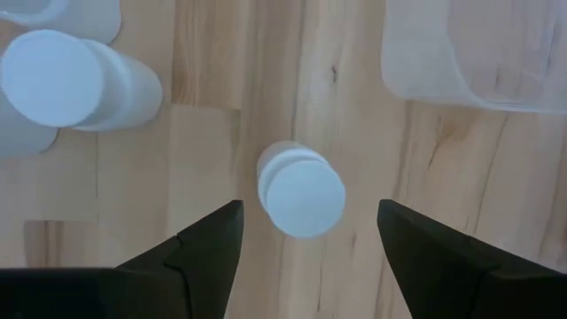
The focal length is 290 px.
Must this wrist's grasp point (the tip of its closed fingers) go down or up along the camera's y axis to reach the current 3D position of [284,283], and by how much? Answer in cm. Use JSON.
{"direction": "down", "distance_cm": 6.9}

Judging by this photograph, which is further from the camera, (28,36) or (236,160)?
(236,160)

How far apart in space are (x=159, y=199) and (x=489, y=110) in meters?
0.237

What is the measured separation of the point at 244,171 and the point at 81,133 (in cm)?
10.3

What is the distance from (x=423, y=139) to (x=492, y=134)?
0.053 m

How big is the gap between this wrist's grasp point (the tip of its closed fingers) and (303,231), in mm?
23

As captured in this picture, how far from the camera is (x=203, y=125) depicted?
0.601 feet

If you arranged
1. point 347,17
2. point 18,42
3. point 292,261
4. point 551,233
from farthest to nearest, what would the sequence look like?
point 551,233
point 292,261
point 347,17
point 18,42

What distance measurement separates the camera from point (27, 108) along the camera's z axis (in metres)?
0.107

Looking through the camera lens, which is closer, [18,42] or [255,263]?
[18,42]

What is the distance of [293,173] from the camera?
124mm

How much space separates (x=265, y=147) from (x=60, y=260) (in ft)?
0.501

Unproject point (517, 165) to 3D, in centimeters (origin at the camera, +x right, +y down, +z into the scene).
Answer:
(17.5, 0.3, 21.4)

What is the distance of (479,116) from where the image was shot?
8.03 inches

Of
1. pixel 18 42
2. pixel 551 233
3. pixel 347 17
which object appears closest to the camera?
pixel 18 42

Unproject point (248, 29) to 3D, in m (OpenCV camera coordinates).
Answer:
(-0.022, -0.081, 0.177)

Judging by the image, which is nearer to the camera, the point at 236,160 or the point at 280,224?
the point at 280,224

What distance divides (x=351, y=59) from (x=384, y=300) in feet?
0.586

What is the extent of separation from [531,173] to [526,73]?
7.4cm

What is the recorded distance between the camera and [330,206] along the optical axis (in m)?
0.127

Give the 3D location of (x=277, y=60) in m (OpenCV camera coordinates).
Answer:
(-0.004, -0.064, 0.182)

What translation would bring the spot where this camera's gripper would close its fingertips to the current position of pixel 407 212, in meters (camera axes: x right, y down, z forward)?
(0.029, -0.002, -0.017)

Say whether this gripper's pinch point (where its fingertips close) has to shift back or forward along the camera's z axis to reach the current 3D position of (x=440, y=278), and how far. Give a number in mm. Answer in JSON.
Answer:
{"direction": "back", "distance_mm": 39}

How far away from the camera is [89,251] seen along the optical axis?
0.615 feet

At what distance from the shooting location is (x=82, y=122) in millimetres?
112

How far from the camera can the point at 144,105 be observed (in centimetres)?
15.2

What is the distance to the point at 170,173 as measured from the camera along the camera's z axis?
18.5cm
